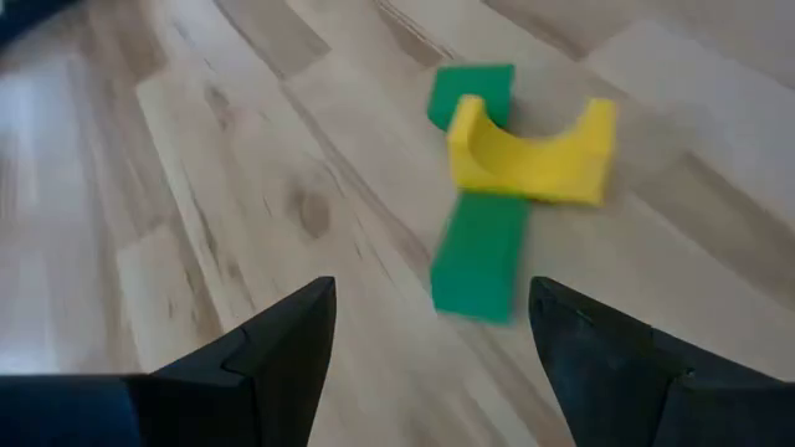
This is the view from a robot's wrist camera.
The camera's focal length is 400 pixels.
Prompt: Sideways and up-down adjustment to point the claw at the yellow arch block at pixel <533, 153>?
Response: 47 mm to the right / 26 mm up

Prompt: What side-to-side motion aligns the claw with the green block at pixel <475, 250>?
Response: 18 mm to the right

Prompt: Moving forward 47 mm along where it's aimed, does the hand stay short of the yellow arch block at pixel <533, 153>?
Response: yes

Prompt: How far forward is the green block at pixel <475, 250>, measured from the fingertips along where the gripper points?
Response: 46 mm

